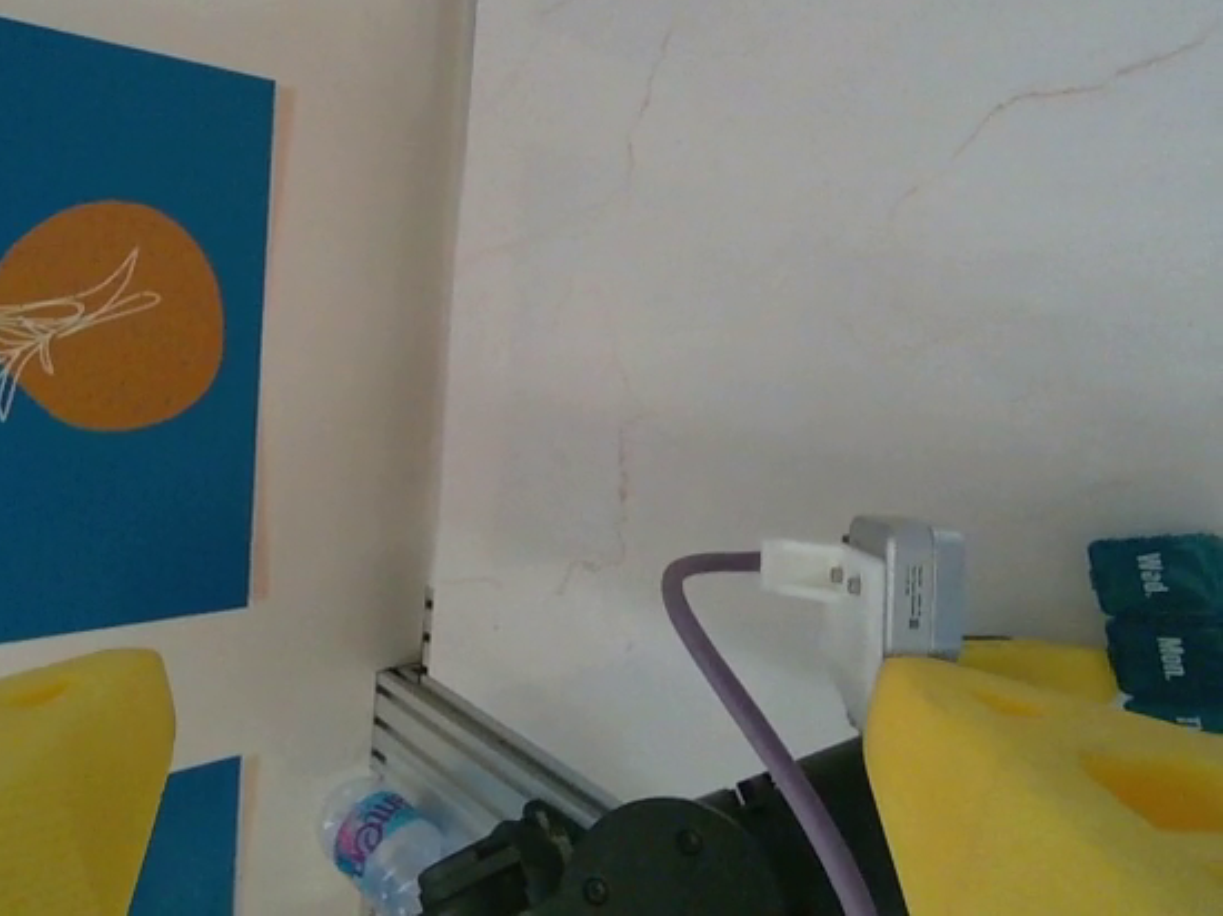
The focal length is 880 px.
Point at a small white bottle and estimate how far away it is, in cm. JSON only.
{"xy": [381, 839], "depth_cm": 65.7}
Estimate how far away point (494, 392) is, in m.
0.655
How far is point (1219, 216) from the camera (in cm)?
31.9
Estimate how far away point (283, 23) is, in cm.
66.6
